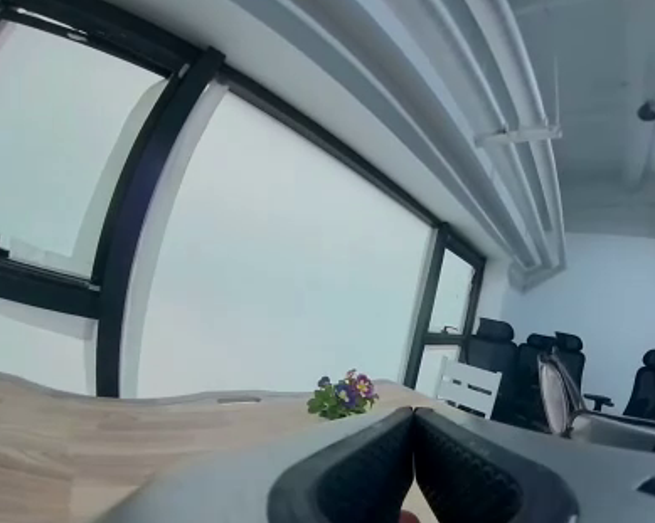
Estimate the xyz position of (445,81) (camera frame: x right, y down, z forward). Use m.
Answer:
(0.415, -0.737, 0.833)

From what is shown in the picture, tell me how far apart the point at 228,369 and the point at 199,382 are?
0.416 ft

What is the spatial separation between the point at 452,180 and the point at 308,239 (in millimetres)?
875

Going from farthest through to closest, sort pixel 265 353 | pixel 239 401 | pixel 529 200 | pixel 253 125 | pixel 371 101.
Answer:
1. pixel 529 200
2. pixel 265 353
3. pixel 253 125
4. pixel 371 101
5. pixel 239 401

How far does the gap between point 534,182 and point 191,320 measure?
2.12 metres

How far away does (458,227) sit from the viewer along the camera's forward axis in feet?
5.80

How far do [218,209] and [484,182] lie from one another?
5.028 ft

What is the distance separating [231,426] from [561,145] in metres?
3.69

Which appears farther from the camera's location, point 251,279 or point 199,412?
point 251,279

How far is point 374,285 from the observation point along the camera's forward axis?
58.26 inches

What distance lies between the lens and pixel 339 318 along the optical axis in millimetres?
1346

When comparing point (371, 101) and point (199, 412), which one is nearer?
point (199, 412)

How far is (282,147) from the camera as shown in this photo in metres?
1.11

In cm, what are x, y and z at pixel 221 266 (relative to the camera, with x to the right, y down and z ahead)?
(-41.2, 1.5, 100.9)

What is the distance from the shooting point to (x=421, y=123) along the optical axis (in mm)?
1121

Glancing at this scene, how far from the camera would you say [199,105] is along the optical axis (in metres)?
0.86

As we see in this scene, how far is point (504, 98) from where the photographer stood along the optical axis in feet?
2.72

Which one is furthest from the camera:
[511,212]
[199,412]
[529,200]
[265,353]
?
[511,212]

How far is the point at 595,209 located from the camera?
2.08 meters

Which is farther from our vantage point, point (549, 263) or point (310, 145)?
point (549, 263)

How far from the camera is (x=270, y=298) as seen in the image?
3.707 feet

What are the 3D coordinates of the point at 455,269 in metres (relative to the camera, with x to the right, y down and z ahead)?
(1.090, 0.059, 1.989)

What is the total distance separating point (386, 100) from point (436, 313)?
156.8cm
